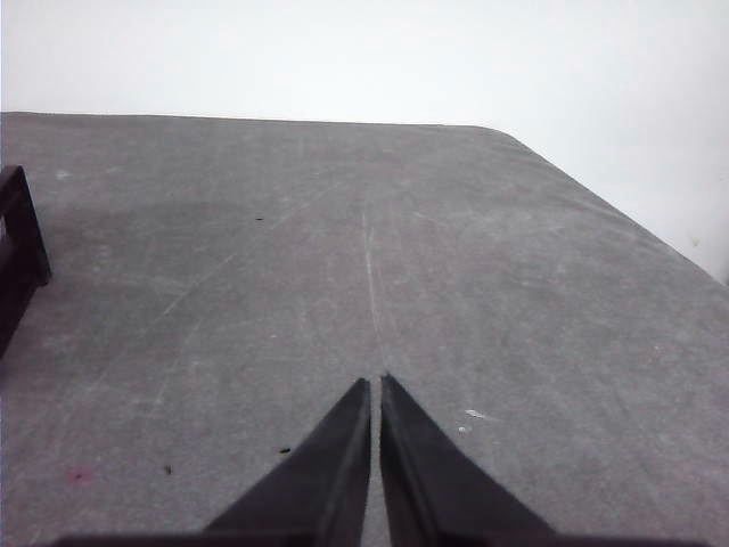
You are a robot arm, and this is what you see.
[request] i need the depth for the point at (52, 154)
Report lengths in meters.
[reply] It's 0.522 m away.
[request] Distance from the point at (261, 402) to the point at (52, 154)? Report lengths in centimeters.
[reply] ~40.6 cm
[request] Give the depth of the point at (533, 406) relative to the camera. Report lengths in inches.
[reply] I'd estimate 11.7 in.
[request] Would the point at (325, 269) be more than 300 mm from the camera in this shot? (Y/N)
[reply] Y
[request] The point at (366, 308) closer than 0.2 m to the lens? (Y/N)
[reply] N
